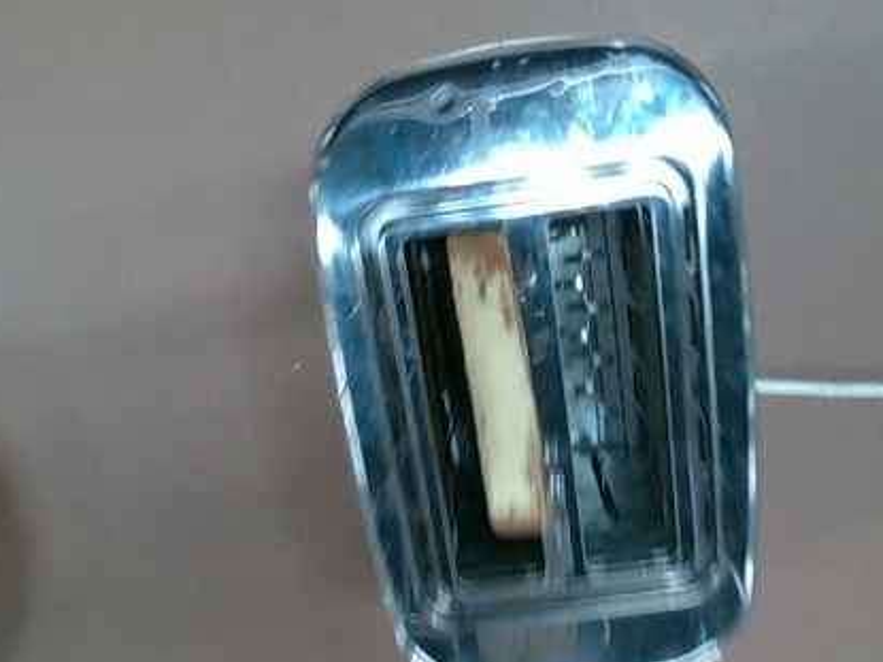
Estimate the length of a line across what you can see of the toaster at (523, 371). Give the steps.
Actual size ≈ 15.2 cm
Edges: (340, 393), (750, 345)
Size in pixels = sqrt((750 - 340)^2 + (393 - 345)^2) = 413 px
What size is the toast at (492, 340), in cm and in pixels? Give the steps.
Actual size ≈ 11.5 cm
Edges: (475, 231), (524, 538)
Size in pixels = sqrt((524 - 475)^2 + (538 - 231)^2) = 311 px
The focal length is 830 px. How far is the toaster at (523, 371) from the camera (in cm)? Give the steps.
Depth = focal length * actual size / size in pixels = 830 * 15.2 / 413 = 30.5 cm
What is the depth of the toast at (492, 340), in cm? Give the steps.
Depth = focal length * actual size / size in pixels = 830 * 11.5 / 311 = 30.7 cm
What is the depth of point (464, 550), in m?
0.338
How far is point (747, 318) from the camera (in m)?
0.298
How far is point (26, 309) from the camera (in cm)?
48.7
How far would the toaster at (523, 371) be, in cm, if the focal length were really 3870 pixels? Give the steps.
Depth = focal length * actual size / size in pixels = 3870 * 15.2 / 413 = 142.4 cm
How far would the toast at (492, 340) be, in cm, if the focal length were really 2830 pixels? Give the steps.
Depth = focal length * actual size / size in pixels = 2830 * 11.5 / 311 = 104.6 cm
